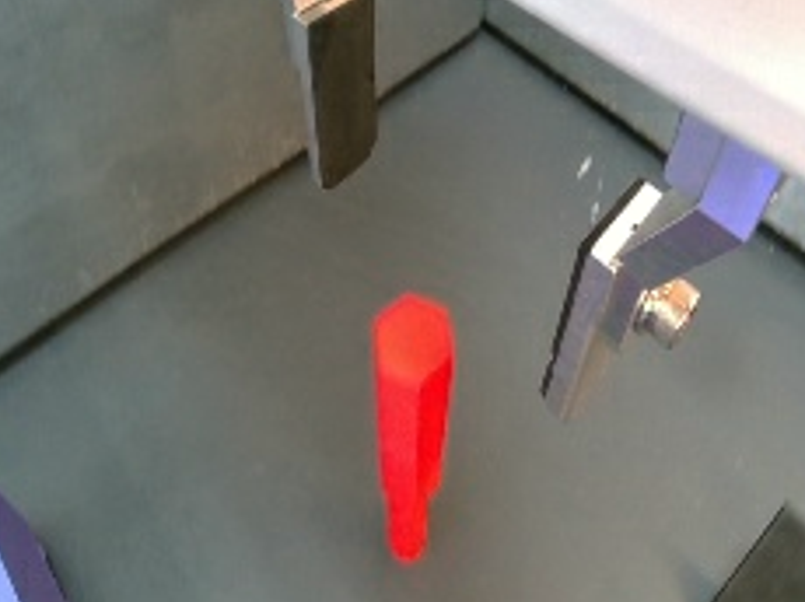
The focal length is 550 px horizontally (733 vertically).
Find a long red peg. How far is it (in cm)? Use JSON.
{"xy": [411, 337], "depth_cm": 14.3}
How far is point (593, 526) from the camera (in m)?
0.230
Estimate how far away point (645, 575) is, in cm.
22.1
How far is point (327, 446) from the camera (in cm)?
24.3
